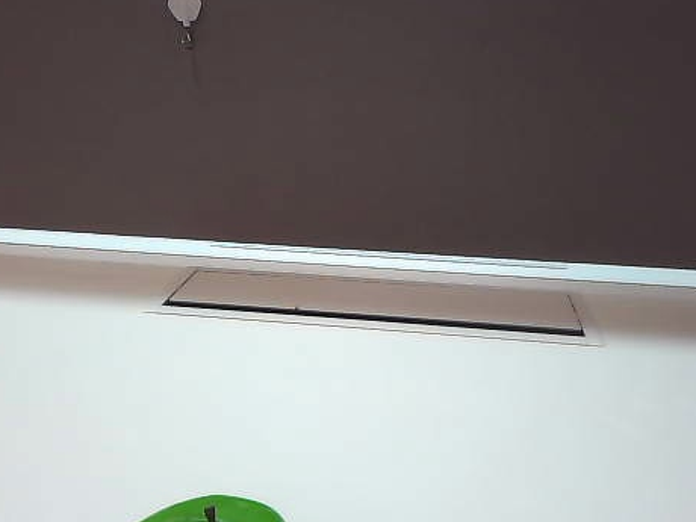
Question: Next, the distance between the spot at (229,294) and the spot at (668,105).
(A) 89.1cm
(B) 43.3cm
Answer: (B) 43.3cm

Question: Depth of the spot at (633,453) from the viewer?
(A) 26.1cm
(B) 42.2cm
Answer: (B) 42.2cm

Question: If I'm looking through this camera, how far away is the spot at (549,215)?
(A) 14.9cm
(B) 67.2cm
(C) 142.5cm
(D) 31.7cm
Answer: (B) 67.2cm

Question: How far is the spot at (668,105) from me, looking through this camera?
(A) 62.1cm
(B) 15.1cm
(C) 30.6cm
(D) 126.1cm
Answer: (A) 62.1cm

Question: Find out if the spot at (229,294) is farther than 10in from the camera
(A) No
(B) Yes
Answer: (B) Yes

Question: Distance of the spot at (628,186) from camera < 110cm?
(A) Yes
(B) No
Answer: (A) Yes

